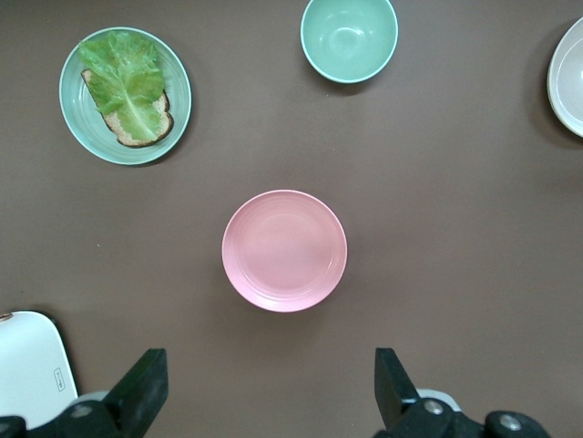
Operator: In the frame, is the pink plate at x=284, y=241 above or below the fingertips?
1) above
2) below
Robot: 1)
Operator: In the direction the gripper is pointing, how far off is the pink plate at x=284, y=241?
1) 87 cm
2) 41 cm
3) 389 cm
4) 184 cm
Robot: 2)
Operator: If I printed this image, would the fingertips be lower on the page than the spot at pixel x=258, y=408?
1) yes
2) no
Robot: 2)
